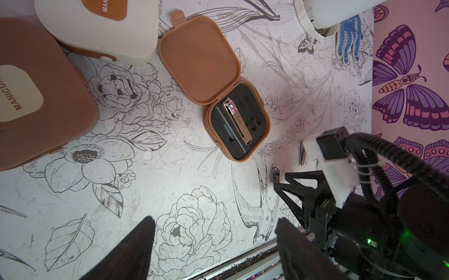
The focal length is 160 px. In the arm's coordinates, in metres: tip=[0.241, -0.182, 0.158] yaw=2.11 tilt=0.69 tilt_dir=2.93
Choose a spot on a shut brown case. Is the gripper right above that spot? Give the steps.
Shut brown case: pixel (36, 97)
Spot straight below the gripper: (166, 177)
Gap right in the image ≈ -0.120 m
Gap up in the image ≈ 0.087 m
Image right, in the arm's axes = (cos(yaw), sin(yaw)) = (cos(2.11), sin(2.11)) = (-0.513, 0.858)
Image up, in the arm's axes = (-sin(yaw), cos(yaw)) = (-0.858, -0.513)
Move = gap right * image right + gap up * image up = -0.120 * (-0.513, 0.858) + 0.087 * (-0.858, -0.513) = (-0.013, -0.148) m
Target = tip + move = (0.241, -0.182) + (-0.013, -0.148) = (0.228, -0.330) m
Length of the move = sqrt((-0.013)^2 + (-0.148)^2) = 0.149 m
Lined up (within 0.02 m)? 0.149 >= 0.02, so no
